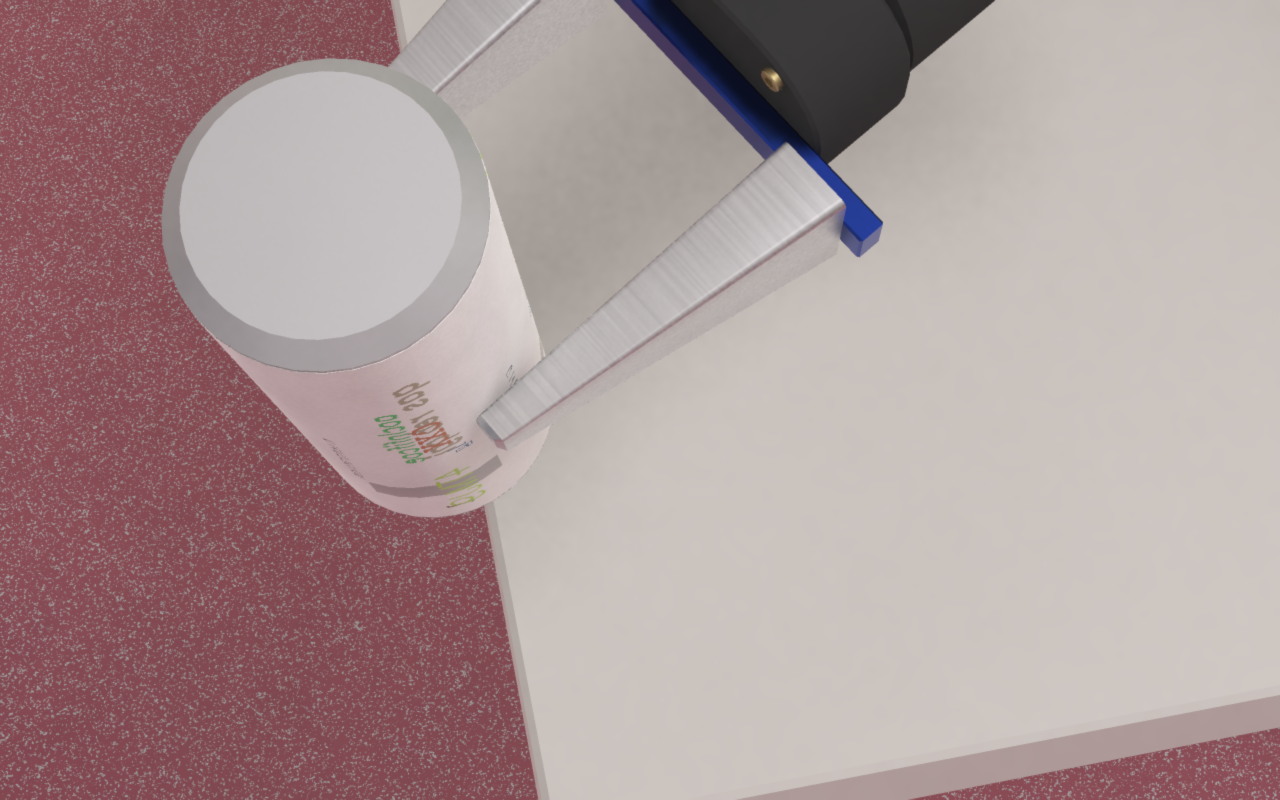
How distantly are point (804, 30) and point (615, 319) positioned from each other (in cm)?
6.4

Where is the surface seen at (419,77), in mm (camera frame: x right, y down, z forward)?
(-43, -62, 372)

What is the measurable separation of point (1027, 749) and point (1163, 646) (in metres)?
0.049

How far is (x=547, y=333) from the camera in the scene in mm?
588

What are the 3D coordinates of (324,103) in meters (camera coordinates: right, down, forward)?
(-0.051, -0.048, 0.309)

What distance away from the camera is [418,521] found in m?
1.466

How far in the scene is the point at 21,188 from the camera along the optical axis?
1.637 meters

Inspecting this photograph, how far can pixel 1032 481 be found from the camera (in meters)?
0.561

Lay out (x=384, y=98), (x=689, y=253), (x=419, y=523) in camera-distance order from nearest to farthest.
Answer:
(x=384, y=98) < (x=689, y=253) < (x=419, y=523)

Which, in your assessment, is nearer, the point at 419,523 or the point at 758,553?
the point at 758,553

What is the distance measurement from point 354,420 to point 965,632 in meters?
0.252

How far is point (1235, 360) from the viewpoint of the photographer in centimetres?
58.5

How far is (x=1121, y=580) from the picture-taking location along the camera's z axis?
1.785ft

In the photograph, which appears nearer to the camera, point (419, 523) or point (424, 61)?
point (424, 61)

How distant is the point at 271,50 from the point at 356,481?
139.2 centimetres

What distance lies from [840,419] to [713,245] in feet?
0.727

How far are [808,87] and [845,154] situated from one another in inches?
10.79

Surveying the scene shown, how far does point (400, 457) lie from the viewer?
0.364 meters

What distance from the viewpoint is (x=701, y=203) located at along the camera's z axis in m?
0.616

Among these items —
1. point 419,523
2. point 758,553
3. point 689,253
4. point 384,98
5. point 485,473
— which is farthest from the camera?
point 419,523

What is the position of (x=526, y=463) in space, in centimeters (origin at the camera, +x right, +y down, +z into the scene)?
(-2.5, 1.4, 42.0)

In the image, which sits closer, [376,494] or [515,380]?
[515,380]

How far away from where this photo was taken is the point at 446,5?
37.3 centimetres
